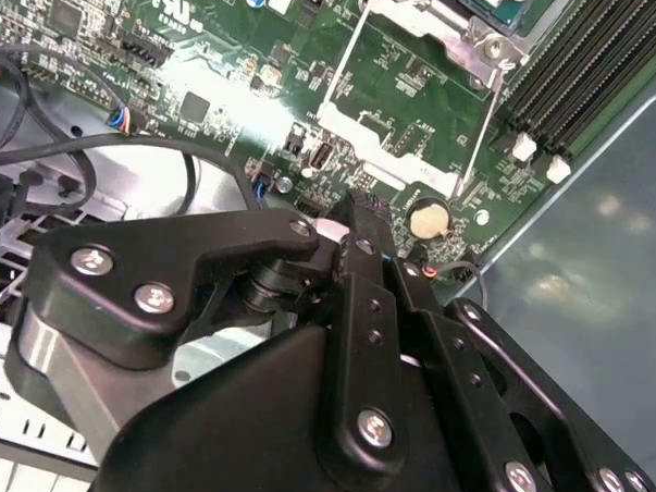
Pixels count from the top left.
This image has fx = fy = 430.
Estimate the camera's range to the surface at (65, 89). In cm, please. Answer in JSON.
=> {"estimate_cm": 18.8}
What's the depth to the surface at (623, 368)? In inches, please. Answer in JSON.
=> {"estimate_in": 10.4}
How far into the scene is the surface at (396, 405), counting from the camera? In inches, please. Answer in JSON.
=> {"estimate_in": 2.7}
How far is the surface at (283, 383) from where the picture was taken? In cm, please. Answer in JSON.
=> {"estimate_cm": 7.1}
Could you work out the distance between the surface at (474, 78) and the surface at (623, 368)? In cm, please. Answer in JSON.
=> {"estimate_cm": 20.7}
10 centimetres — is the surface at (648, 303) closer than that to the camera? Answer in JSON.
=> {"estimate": false}
